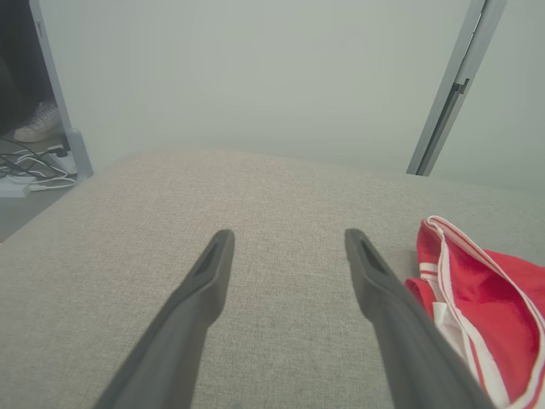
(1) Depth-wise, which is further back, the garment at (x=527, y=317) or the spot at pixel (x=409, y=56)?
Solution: spot at pixel (x=409, y=56)
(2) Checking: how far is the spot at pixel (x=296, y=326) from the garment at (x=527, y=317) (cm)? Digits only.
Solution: 17.4
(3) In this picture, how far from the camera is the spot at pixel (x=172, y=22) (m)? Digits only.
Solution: 0.665
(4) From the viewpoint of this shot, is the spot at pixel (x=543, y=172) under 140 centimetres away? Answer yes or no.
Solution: yes
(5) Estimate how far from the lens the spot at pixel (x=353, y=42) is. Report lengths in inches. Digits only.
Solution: 24.7
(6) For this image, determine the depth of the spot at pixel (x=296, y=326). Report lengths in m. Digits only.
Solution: 0.201
